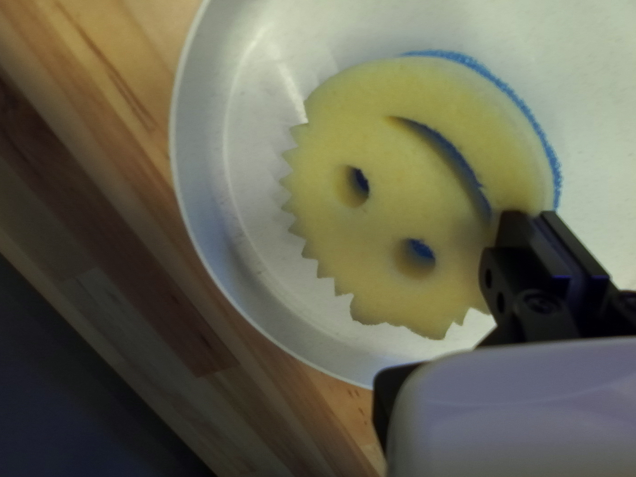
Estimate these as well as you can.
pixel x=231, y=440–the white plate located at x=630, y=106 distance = 0.32 m.
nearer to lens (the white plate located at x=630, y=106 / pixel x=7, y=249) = The white plate located at x=630, y=106.
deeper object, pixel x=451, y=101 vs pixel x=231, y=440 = Pixel x=231, y=440.
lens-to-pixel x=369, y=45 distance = 0.19 m.
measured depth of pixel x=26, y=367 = 0.34 m.
